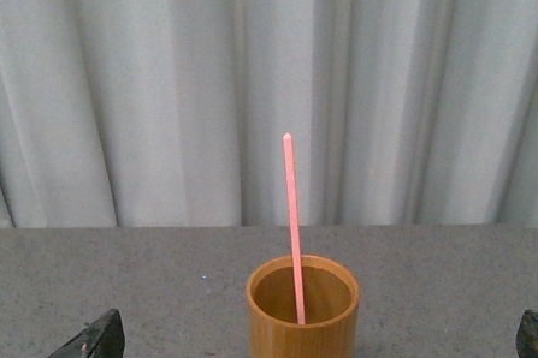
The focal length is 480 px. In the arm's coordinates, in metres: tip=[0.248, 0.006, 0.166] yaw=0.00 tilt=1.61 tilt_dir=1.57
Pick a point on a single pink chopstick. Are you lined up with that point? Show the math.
Single pink chopstick: pixel (293, 227)
Going straight down, the gripper lands: below the picture
Gap right in the picture ~ 0.004 m
Gap up in the picture ~ 0.251 m
Picture right, in the arm's axes = (cos(yaw), sin(yaw)) = (cos(0.00), sin(0.00)) = (1.000, 0.000)
Picture up, in the arm's axes = (-sin(yaw), cos(yaw)) = (0.000, 1.000)
Move = gap right * picture right + gap up * picture up = 0.004 * (1.000, 0.000) + 0.251 * (0.000, 1.000) = (0.004, 0.251) m
New position = tip + move = (0.248, 0.006) + (0.004, 0.251) = (0.252, 0.257) m
Length of the move = sqrt(0.004**2 + 0.251**2) = 0.251 m
Lined up (within 0.02 m)? 0.251 >= 0.02, so no
